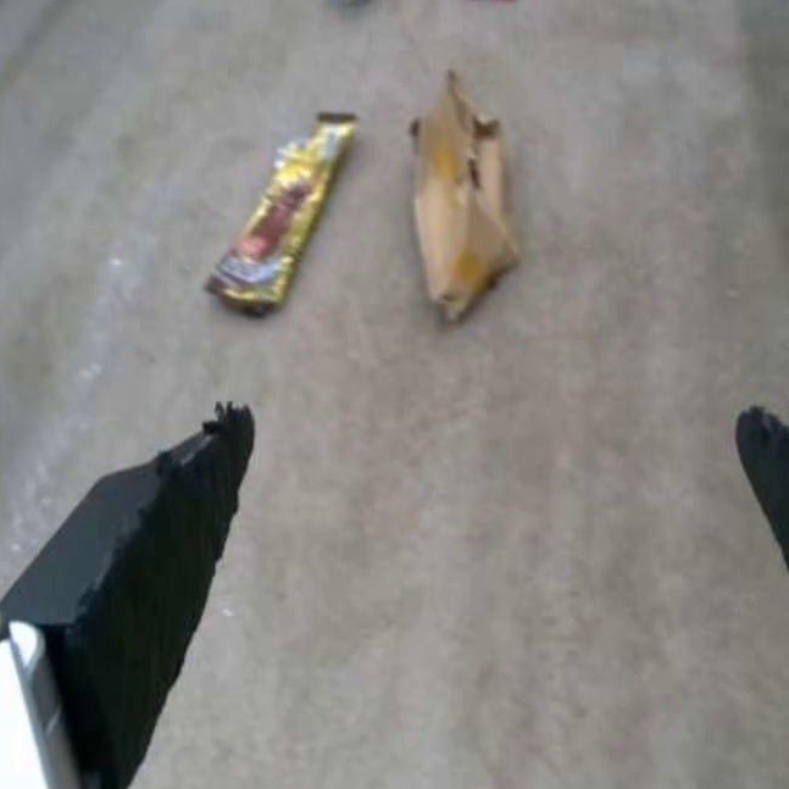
How far away does the gold-brown wrapper @ (284, 212) sit from the point where this was shot? No need to be exact.
Answer: About 59 cm
how wide the tan paper scrap @ (460, 200) is? No need to be exact.
Answer: About 9 cm
From the gold-brown wrapper @ (284, 212), how far is the tan paper scrap @ (460, 200)? No need to be exact.
Answer: About 21 cm
